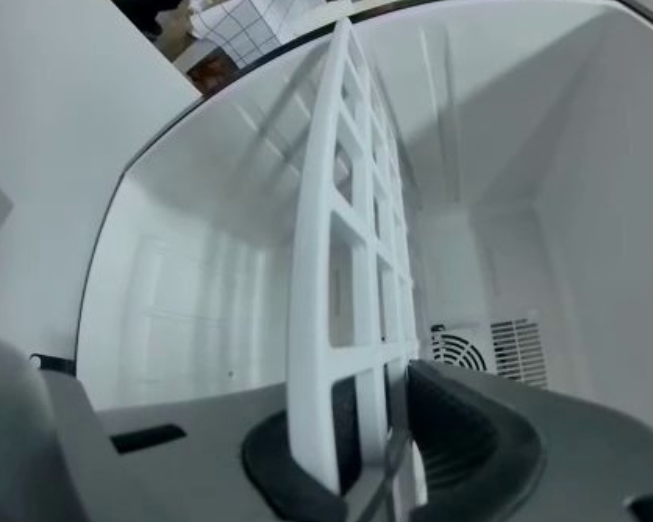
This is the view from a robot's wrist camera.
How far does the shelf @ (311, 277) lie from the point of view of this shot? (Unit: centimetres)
6
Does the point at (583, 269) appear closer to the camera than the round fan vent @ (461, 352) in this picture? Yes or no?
yes
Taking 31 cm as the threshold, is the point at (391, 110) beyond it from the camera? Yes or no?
no
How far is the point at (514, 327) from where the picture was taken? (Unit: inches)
7
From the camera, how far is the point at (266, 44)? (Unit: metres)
0.60
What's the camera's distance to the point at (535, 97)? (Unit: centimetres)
9
